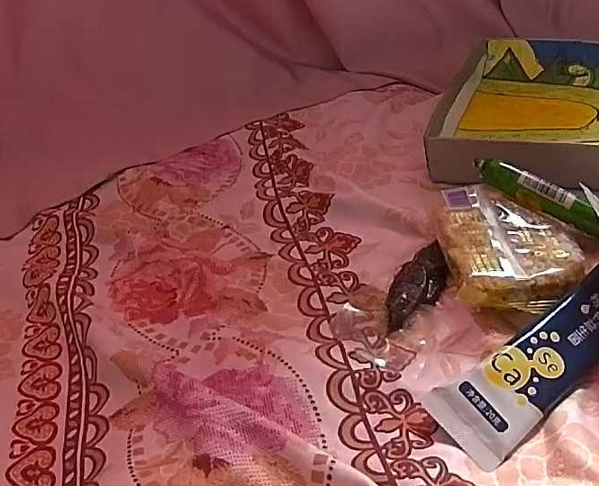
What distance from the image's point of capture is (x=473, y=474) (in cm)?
26.2

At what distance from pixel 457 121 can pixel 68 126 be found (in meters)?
0.35

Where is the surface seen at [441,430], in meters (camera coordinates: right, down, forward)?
(0.063, 0.084, 0.287)

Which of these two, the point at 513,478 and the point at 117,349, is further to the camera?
the point at 117,349

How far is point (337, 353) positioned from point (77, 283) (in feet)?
0.63

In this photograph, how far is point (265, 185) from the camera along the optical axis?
1.635ft

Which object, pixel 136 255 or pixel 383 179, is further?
pixel 383 179

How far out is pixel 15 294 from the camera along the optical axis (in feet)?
1.42

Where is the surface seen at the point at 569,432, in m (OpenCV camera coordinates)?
(0.118, 0.083, 0.268)

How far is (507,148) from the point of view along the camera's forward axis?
1.427ft

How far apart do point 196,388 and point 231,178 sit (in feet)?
0.78

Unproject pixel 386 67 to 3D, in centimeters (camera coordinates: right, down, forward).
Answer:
(8.4, -18.3, 67.2)

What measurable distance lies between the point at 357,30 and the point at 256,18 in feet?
0.34

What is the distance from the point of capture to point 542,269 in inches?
13.50

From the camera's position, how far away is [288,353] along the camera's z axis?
1.108ft

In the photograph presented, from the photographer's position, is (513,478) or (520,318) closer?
(513,478)

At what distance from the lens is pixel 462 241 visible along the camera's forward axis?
36.8 cm

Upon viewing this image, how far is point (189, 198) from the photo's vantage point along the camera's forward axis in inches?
19.55

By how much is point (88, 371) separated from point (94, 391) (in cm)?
1.8

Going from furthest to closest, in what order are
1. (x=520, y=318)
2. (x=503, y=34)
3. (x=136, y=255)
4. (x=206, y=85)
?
(x=503, y=34) → (x=206, y=85) → (x=136, y=255) → (x=520, y=318)

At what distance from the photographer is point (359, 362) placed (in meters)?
0.33

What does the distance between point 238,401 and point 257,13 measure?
46.5 cm

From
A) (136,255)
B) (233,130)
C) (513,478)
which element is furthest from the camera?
(233,130)
